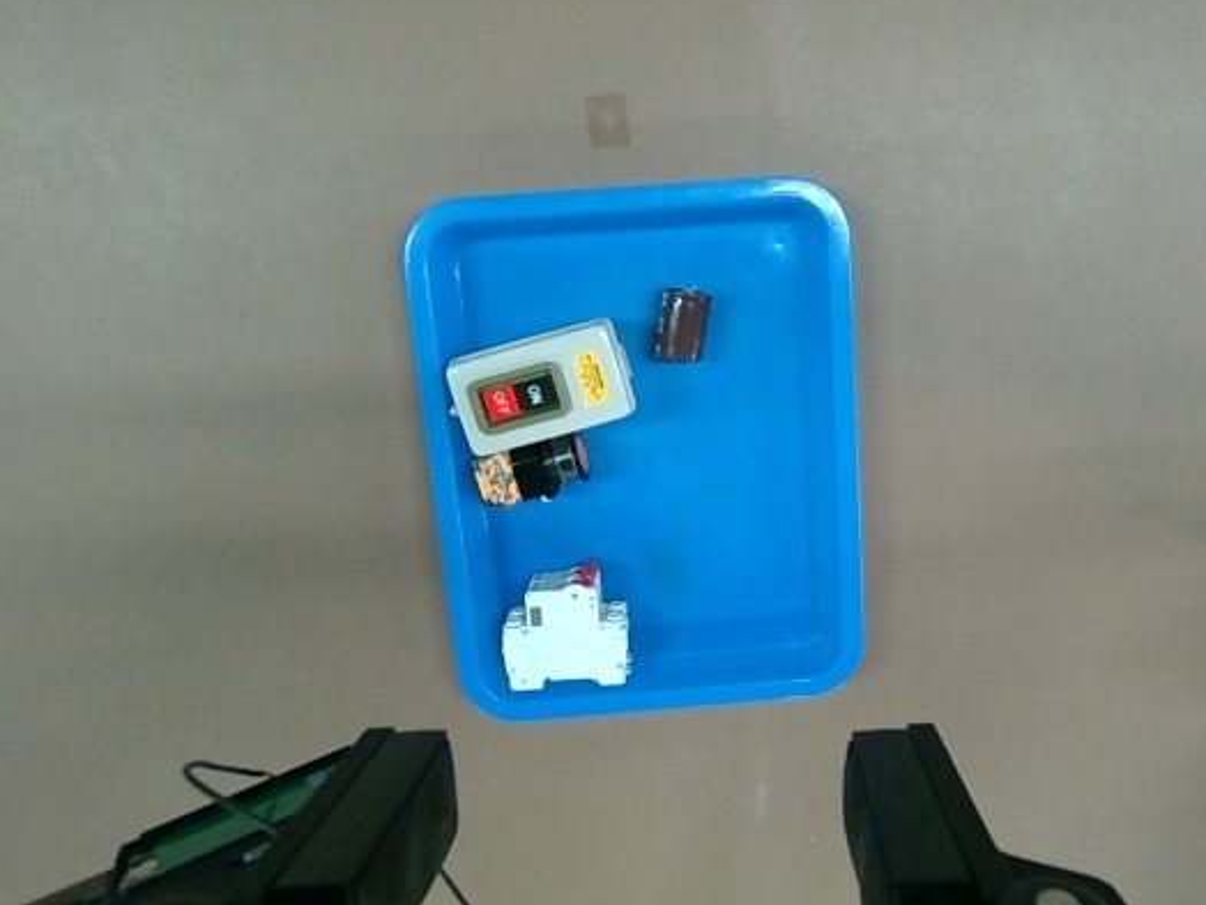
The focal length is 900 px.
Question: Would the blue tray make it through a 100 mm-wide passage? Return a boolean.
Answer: false

